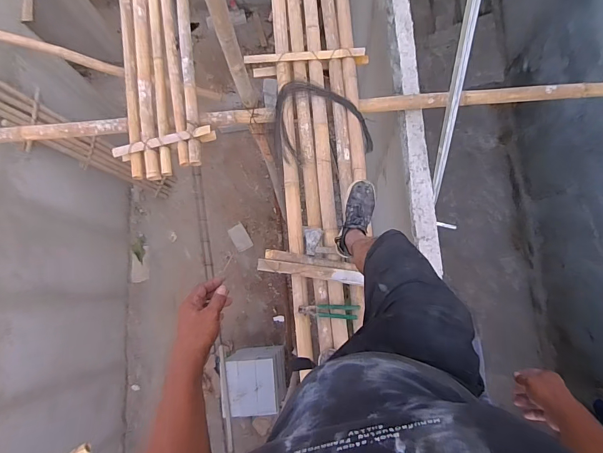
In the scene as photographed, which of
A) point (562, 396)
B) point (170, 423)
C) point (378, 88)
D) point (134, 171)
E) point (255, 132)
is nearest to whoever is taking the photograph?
point (170, 423)

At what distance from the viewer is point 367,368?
16.65 inches

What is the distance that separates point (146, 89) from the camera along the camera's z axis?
167.8cm

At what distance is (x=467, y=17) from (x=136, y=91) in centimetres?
135.6

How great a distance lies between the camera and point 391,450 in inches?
9.82

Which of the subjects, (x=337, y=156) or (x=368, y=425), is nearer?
(x=368, y=425)

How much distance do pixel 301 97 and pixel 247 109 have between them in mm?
249

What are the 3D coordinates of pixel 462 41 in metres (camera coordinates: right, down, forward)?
(0.562, -0.642, 1.259)

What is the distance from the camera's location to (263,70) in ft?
5.471

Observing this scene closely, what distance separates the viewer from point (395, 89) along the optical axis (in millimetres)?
1748

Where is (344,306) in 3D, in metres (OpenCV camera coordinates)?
(0.179, 0.329, 1.458)

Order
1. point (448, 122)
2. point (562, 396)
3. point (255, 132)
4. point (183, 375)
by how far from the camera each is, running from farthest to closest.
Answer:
point (255, 132), point (448, 122), point (562, 396), point (183, 375)

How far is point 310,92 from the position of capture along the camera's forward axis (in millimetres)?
1612

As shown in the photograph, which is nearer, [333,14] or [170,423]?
[170,423]

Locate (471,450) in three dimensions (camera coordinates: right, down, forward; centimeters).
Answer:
(11.6, 15.2, 23.1)

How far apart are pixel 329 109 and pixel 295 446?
1498 millimetres

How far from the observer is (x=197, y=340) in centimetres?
54.6

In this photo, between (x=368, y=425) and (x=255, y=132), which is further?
(x=255, y=132)

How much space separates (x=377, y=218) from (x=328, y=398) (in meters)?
2.136

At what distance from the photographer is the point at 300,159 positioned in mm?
1564

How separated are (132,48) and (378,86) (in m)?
1.439

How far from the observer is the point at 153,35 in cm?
172.3

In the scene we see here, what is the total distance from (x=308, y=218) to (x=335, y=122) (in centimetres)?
43.6
